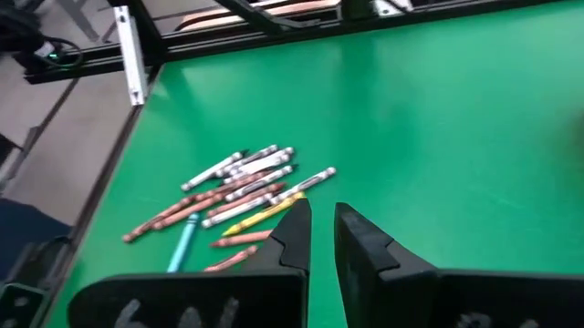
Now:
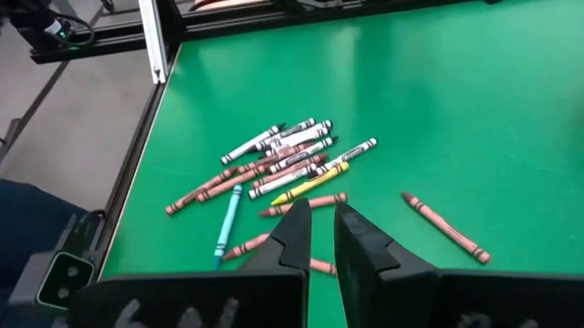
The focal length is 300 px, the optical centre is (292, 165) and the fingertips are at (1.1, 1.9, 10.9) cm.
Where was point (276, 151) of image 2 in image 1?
[235, 179]
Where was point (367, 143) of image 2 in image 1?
[325, 172]
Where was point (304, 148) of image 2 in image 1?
[262, 176]
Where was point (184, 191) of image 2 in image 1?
[143, 219]
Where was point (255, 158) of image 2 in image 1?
[214, 186]
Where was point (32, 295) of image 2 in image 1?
out of view
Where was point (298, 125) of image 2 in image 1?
[260, 151]
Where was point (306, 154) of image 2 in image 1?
[263, 182]
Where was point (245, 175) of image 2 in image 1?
[202, 203]
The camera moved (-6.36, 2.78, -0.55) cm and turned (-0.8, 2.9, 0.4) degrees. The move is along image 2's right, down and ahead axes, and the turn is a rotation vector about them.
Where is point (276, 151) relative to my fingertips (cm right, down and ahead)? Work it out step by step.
Same point in image 1: (235, 179)
Lens distortion: small
Corrected for the turn = (235, 179) rotated by (0.8, -2.9, -0.4) degrees = (219, 175)
Parallax in x = 219 - 276 = -57 px
Pixels from centre = 219 - 292 = -73 px
Depth = (focal length * move right - pixels from centre * move ahead) / parallax = (300 * (-6.36) - (-73) * (-0.55)) / (-57) = (-1908 - 40.15) / (-57) = -1948.15 / (-57) = 34.2 cm
Right of the camera = (x - centre x) * depth / focal length = (276 - 292) * 34.2 / 300 = -1.8 cm
Down from the camera = (y - centre y) * depth / focal length = (151 - 165) * 34.2 / 300 = -1.6 cm
Offset = (right, down, depth) - fingertips = (-1.8, -1.6, 34.2) - (1.1, 1.9, 10.9) = (-2.9, -3.5, 23.3) cm
Between the fingers? no
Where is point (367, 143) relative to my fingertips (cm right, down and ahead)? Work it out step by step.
Same point in image 1: (325, 172)
Lens distortion: small
Corrected for the turn = (325, 172) rotated by (0.8, -2.9, -0.4) degrees = (310, 168)
Parallax in x = 310 - 367 = -57 px
Pixels from centre = 310 - 292 = 18 px
Depth = (focal length * move right - pixels from centre * move ahead) / parallax = (300 * (-6.36) - 18 * (-0.55)) / (-57) = (-1908 - (-9.9)) / (-57) = -1898.1 / (-57) = 33.3 cm
Right of the camera = (x - centre x) * depth / focal length = (367 - 292) * 33.3 / 300 = 8.3 cm
Down from the camera = (y - centre y) * depth / focal length = (143 - 165) * 33.3 / 300 = -2.4 cm
Offset = (right, down, depth) - fingertips = (8.3, -2.4, 33.3) - (1.1, 1.9, 10.9) = (7.2, -4.3, 22.4) cm
Between the fingers? no
